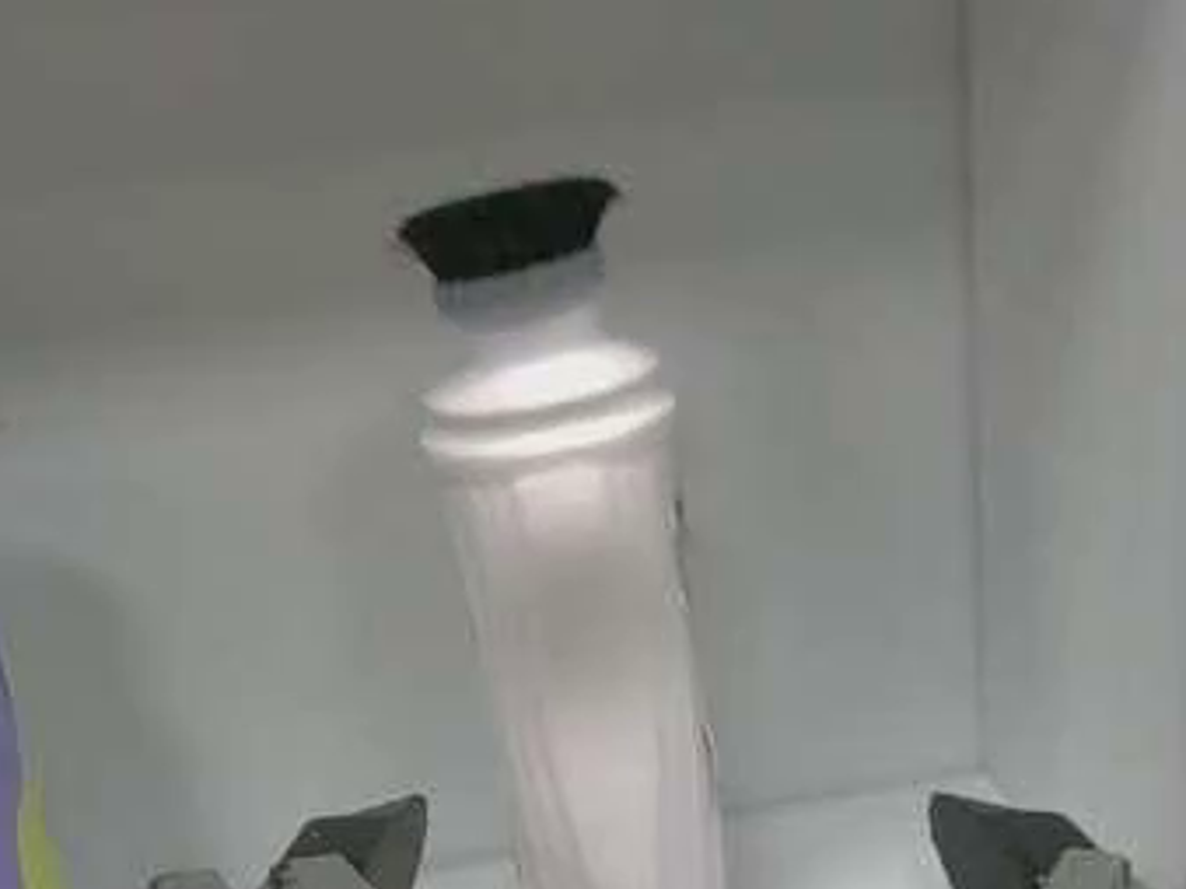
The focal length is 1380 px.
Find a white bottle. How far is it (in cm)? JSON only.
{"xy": [565, 610], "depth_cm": 20.8}
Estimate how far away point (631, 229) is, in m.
0.27
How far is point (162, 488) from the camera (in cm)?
27.2
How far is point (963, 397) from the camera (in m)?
0.29
